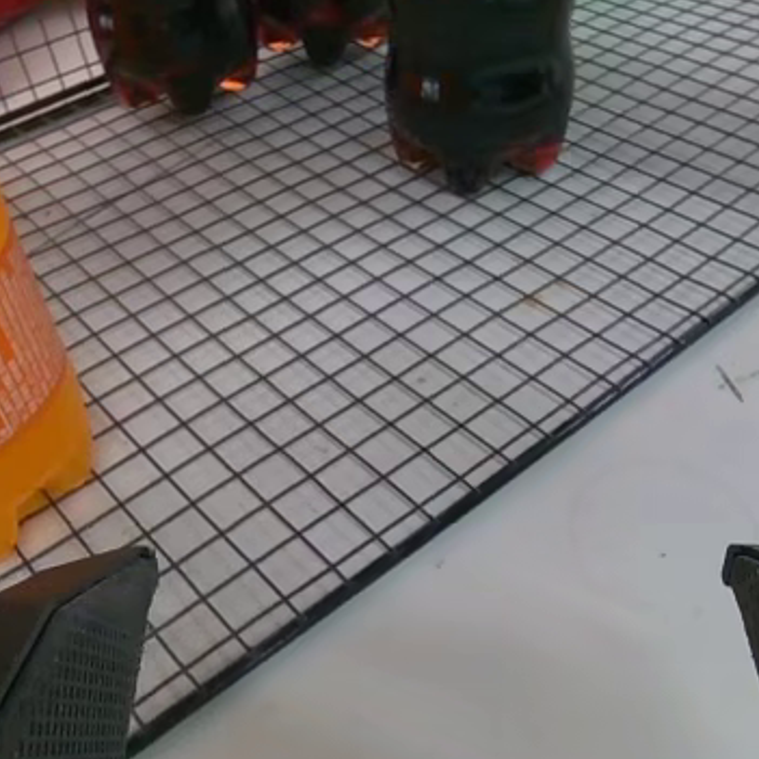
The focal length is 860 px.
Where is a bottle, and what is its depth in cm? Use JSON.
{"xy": [481, 61], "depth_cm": 24.7}
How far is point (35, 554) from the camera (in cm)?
20.3
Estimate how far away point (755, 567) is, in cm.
9.8
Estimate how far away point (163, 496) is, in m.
0.21
